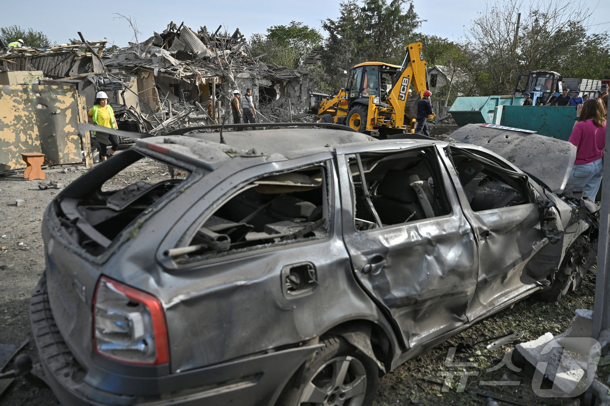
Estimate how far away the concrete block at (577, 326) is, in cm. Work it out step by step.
Opposite edges: (558, 335), (591, 335)
True size ≈ 22.8 cm
Apparent size = 591 − 558 = 33 px
Focal length ≈ 400 px
Depth = focal length × true size / apparent size = 400 × 22.8 / 33 = 276.4 cm
